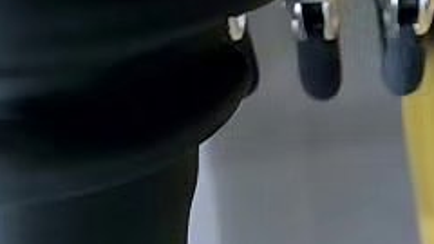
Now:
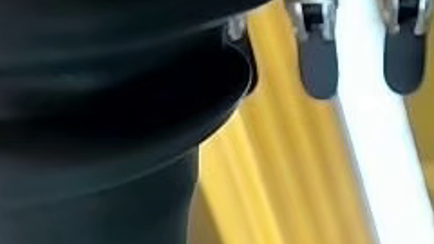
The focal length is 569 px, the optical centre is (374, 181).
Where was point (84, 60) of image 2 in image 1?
on the gripper
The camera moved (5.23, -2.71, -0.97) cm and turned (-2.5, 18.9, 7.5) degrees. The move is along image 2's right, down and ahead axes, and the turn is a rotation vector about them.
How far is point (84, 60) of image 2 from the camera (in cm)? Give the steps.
Match in image 1: it moves with the camera, so can't triangulate
Depth by eye ~ 4.8 cm
